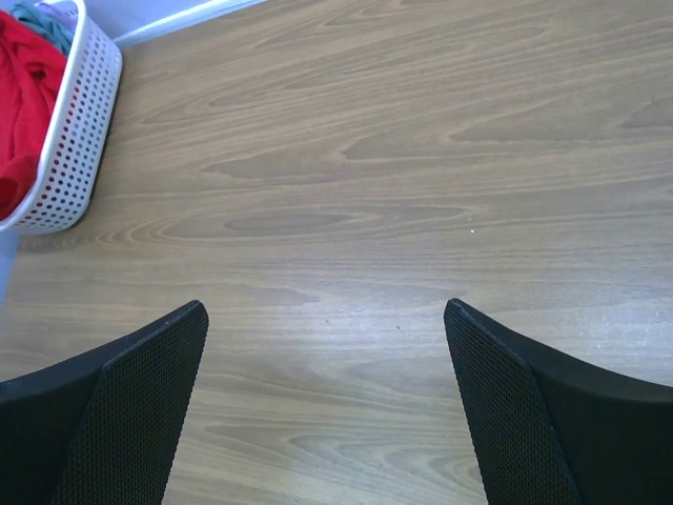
### Please report the distance between the lens and the point at 405,160.
15.4 in

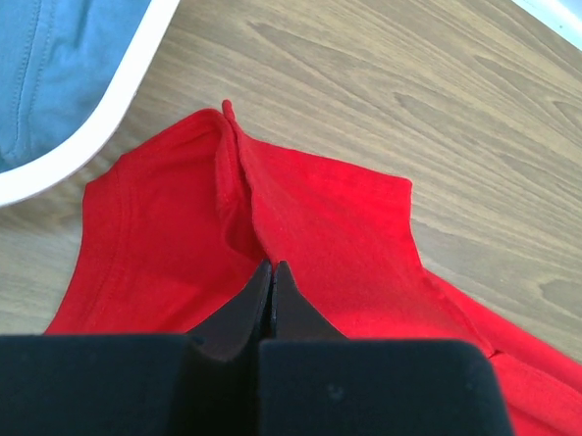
### Please report the distance between the lens and the point at 527,110.
13.8 in

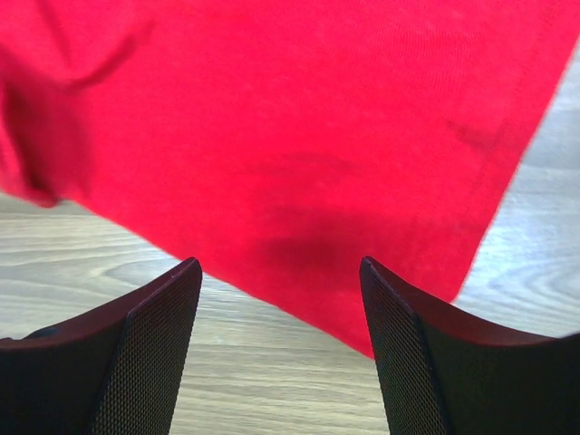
### Please report the distance between the lens and the point at 341,319.
7.6 in

